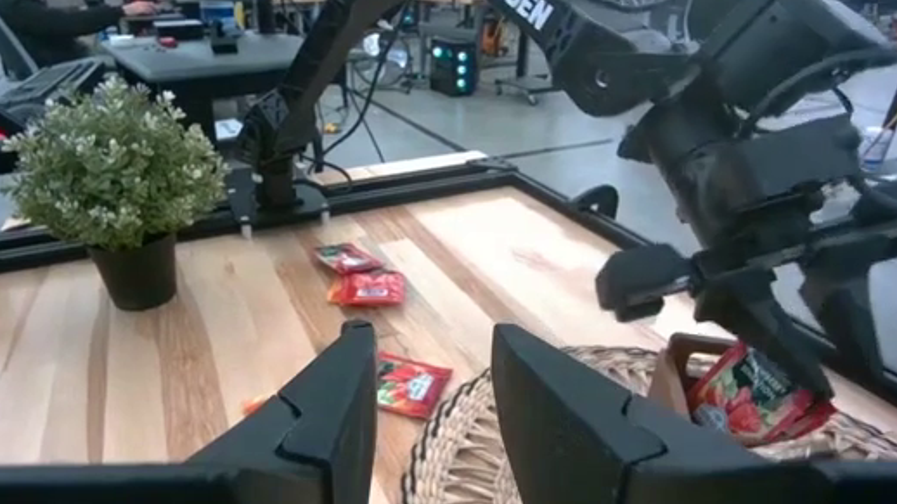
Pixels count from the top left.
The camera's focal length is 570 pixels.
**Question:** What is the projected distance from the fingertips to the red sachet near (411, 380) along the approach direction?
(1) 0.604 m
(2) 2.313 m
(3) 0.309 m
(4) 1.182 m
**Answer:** (3) 0.309 m

